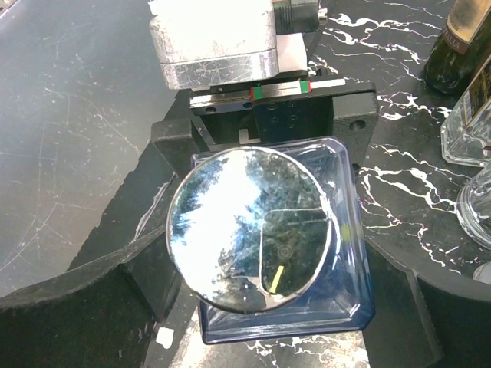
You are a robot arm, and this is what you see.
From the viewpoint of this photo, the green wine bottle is 13.8 inches away.
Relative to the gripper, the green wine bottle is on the right.
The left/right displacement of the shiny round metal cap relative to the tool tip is 0.1 inches to the left.
